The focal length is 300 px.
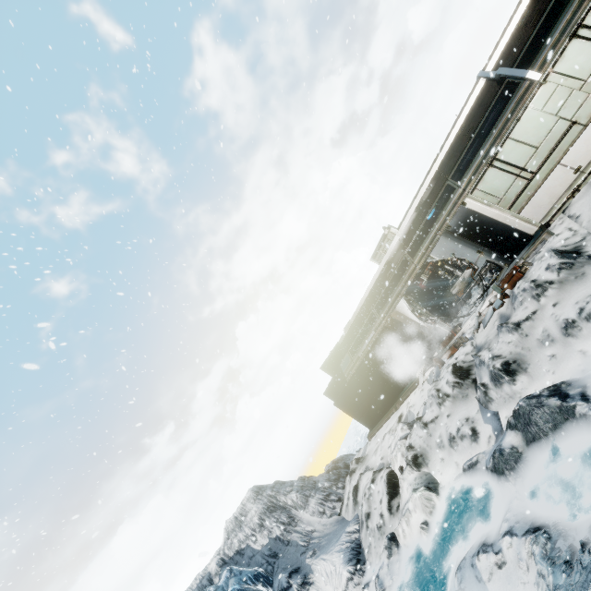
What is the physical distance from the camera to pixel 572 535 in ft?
16.5

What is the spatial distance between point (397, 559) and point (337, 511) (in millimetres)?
7224

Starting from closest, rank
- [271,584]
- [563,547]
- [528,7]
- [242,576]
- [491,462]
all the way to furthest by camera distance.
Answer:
[563,547], [491,462], [528,7], [271,584], [242,576]

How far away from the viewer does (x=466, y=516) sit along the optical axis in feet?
26.7

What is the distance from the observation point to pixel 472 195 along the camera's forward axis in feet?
36.8

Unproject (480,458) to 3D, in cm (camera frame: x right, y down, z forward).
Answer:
(525, 462, 838)

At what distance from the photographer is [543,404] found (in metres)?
6.77

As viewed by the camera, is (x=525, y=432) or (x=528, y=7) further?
(x=528, y=7)

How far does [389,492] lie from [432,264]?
548 inches

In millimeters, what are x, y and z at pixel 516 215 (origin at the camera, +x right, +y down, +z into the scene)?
(8110, -2929, 10836)

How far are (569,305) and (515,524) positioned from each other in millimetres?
5335

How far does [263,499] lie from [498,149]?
21.5m

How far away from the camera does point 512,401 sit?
8289mm

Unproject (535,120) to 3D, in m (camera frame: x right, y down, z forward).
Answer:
(7.68, -5.61, 9.48)

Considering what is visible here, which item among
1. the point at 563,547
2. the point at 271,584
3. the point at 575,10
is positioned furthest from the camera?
the point at 271,584

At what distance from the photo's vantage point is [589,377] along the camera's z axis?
652cm

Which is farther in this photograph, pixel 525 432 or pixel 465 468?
pixel 465 468

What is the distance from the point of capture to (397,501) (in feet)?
36.6

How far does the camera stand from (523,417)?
7.15 meters

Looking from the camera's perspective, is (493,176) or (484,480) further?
(493,176)

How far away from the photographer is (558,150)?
31.2 feet

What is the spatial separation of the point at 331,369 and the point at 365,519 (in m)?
10.1

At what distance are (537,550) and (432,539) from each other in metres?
4.39
